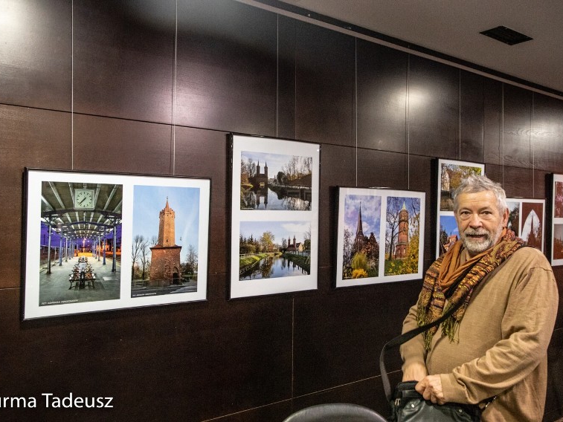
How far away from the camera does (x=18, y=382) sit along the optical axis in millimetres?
1978

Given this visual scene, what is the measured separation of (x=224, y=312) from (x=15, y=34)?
1.71 metres

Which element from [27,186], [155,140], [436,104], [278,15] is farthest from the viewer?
[436,104]

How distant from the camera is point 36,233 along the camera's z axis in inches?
78.4

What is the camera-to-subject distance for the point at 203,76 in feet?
8.20

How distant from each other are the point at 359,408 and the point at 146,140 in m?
1.60

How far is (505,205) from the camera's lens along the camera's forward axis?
7.08ft

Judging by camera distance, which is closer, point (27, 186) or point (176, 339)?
point (27, 186)

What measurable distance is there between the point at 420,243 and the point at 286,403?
157cm

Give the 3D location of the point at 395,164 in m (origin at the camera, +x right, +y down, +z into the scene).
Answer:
(0.84, -0.34, 3.38)

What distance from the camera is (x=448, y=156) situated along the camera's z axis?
371 cm

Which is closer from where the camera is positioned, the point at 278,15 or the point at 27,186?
the point at 27,186

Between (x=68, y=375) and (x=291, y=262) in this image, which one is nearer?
(x=68, y=375)

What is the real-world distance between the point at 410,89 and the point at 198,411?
8.74 ft

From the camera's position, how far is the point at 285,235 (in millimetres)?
2790

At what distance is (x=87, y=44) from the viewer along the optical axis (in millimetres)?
2137

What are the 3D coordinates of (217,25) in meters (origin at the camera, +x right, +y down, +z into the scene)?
(-0.36, -1.04, 2.54)

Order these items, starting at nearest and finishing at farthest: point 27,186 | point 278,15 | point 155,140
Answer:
point 27,186, point 155,140, point 278,15

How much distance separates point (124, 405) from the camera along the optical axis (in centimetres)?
225

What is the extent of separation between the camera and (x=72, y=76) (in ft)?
6.90

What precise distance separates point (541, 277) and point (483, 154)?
235 centimetres

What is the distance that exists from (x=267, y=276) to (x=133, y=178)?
0.99m

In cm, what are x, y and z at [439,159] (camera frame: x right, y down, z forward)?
(124, -41, 361)
